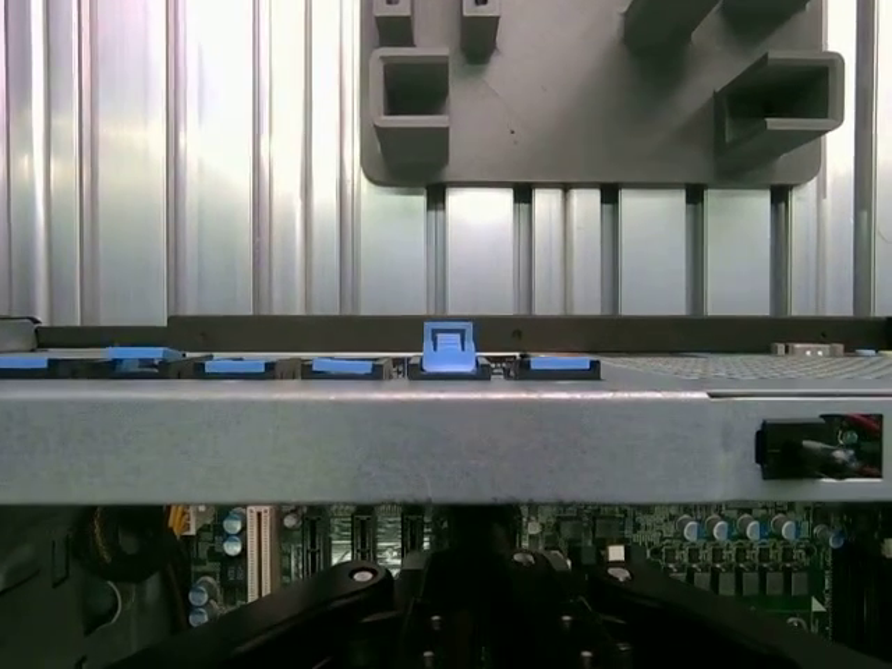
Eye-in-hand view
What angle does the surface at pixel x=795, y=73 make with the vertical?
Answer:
~15°.
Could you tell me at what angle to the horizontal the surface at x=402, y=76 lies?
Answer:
~68°.
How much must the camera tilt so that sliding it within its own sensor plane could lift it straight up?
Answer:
~88°.
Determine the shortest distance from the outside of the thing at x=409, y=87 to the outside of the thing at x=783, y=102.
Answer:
~12 centimetres.
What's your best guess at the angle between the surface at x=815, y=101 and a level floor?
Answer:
~79°.
